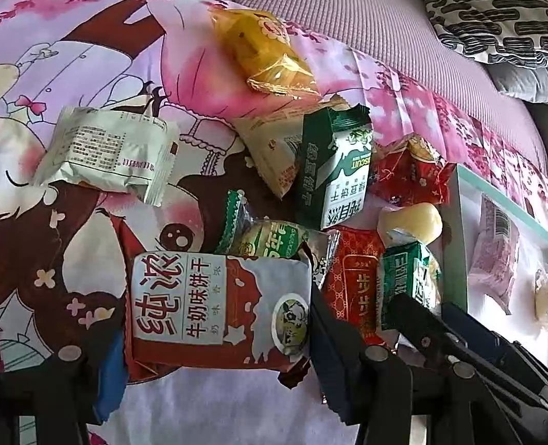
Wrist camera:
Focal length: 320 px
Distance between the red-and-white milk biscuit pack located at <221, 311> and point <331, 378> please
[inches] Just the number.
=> 1.6
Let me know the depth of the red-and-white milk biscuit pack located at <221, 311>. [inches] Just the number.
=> 3.9
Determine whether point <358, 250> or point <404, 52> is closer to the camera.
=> point <358, 250>
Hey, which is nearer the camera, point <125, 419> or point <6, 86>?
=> point <125, 419>
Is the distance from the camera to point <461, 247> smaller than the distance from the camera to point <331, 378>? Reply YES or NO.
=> NO
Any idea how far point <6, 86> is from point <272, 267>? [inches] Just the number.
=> 9.2
